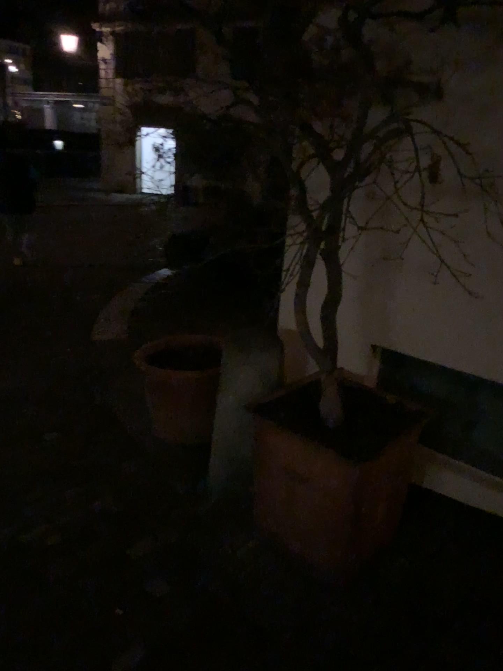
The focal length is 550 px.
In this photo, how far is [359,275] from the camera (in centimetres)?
231

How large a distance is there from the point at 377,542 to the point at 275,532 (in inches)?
15.1

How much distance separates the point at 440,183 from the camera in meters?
1.74

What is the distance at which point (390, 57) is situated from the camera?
70.8 inches

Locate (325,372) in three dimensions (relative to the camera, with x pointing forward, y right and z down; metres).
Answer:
(1.88, 0.25, 0.15)

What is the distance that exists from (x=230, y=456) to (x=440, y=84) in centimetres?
164

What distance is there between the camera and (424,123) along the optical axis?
1.35m

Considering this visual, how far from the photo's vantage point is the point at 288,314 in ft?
8.46

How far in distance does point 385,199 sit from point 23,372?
3.17 metres

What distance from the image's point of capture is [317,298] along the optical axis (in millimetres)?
2545

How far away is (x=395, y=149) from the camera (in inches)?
64.4

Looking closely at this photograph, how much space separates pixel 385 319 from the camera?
2.31m

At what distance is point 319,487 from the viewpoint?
1.82 m

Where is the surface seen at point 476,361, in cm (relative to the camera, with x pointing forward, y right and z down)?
(206, 84, 13)

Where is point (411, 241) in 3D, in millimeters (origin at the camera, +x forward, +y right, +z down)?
(2033, 593, -320)
